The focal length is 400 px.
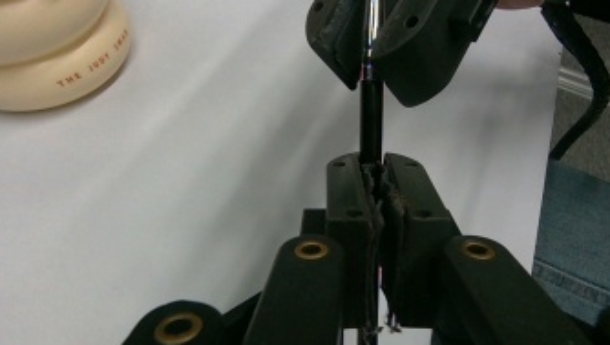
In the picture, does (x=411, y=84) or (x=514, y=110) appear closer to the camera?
(x=411, y=84)

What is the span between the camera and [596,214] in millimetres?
275

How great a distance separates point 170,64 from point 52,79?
0.217 ft

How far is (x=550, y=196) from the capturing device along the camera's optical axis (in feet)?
0.94

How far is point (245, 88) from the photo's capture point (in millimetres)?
248

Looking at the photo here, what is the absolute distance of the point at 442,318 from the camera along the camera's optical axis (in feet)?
0.25

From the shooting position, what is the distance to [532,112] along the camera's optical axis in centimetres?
23.6

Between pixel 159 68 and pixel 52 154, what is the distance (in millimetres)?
80

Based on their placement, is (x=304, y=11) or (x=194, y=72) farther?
(x=304, y=11)

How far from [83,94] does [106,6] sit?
0.05m

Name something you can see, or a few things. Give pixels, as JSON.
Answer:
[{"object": "thin mascara wand", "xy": [371, 115]}]

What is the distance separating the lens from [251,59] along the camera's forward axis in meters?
0.26

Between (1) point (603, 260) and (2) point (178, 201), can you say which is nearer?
(2) point (178, 201)

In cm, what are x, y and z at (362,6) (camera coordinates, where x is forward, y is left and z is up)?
(9.8, -1.4, 4.1)

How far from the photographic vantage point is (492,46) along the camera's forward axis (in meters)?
0.27

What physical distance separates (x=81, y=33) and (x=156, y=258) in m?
0.13

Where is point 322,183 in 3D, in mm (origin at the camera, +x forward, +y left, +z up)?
(211, -10, -6)

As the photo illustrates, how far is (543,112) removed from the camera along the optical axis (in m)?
0.24
